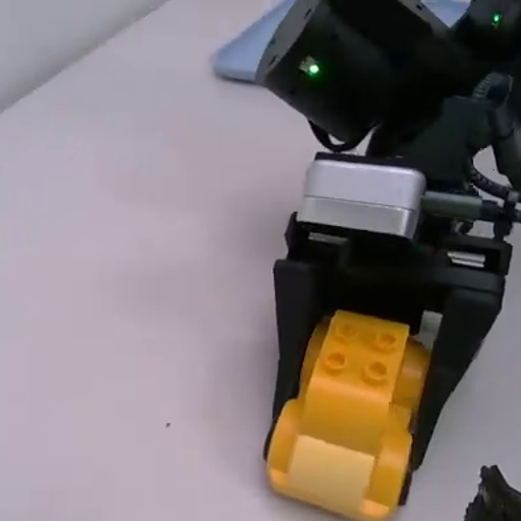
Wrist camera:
Prompt: Length of the taxi (longest side)? I need it in m. Round it. Reply in plain English.
Response: The longest visible dimension of the taxi is 0.08 m.

Prompt: Width of the taxi please. I need it in m. Round it. Reply in plain English.
Response: For the taxi, the width is 0.05 m.

Prompt: what depth is the taxi at
I need it in m. Round it. Reply in plain English.
Response: The taxi has a depth from the camera of 0.20 m.

